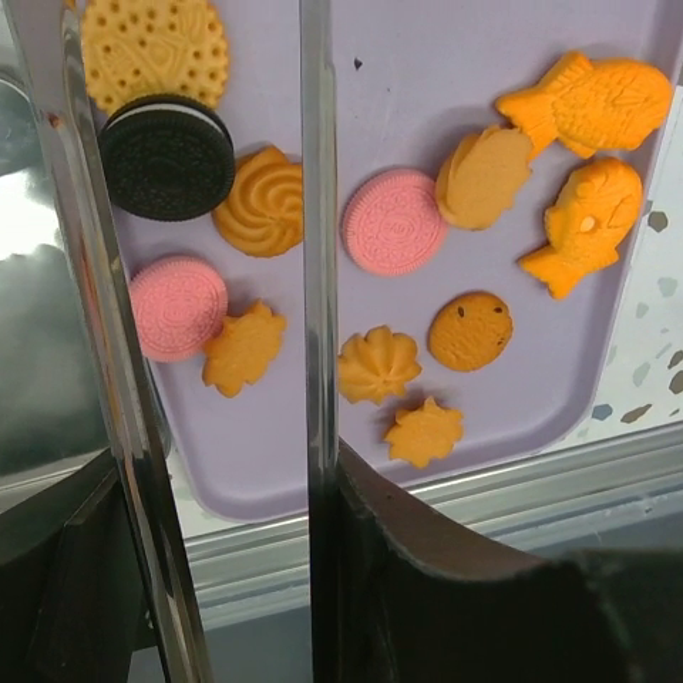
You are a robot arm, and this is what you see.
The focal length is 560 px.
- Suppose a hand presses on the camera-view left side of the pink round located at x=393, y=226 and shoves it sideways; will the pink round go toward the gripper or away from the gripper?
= away from the gripper
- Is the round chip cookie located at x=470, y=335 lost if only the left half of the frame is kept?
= yes
